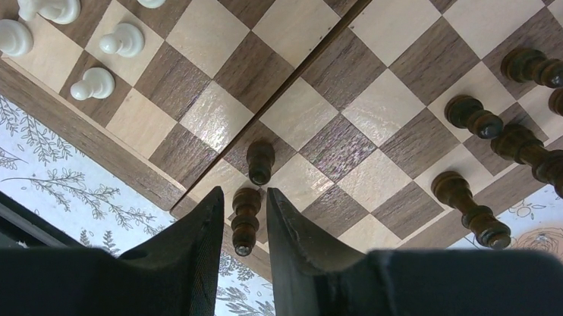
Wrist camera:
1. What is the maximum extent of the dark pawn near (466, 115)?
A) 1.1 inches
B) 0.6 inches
A
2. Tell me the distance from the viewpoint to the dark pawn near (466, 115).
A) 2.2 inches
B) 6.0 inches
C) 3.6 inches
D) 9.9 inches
B
